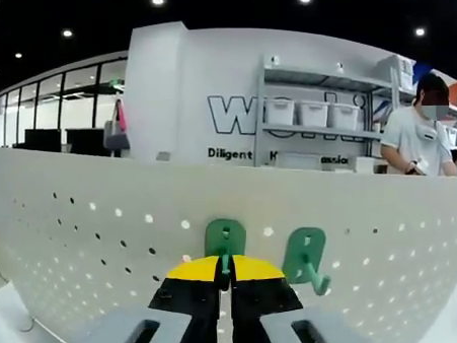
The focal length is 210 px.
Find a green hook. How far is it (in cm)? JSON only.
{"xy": [225, 238], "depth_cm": 12.4}
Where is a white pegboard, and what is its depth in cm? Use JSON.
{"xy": [80, 230], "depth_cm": 14.4}
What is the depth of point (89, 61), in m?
3.210
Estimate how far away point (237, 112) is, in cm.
249.5
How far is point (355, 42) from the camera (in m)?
2.265
